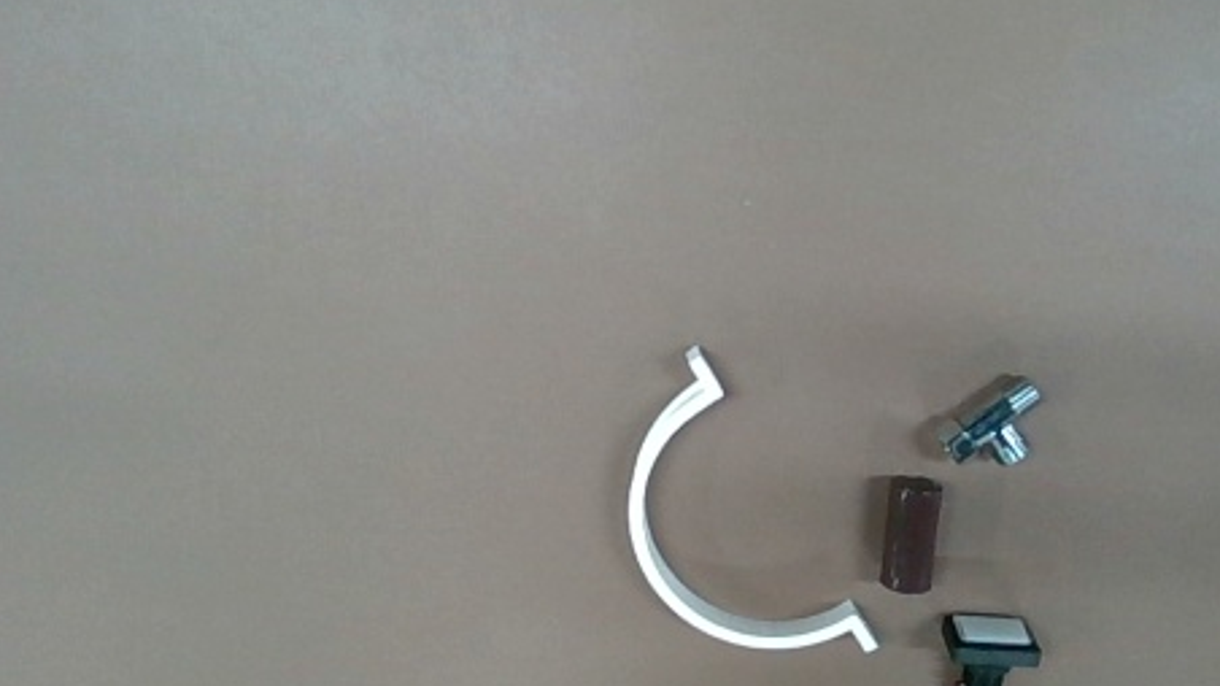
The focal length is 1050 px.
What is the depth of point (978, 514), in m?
0.60
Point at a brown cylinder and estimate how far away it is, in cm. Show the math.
Pixel: (913, 495)
Edge pixels: (904, 593), (916, 477)
Span in pixels = sqrt((916 - 904)^2 + (593 - 477)^2) = 117 px
Actual span ≈ 6.6 cm
Distance from the camera = focal length * actual span / span in pixels = 1050 * 6.6 / 117 = 59.2 cm
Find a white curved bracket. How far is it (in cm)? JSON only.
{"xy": [703, 392], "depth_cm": 56.5}
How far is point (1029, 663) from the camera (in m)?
0.59
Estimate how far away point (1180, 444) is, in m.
0.60
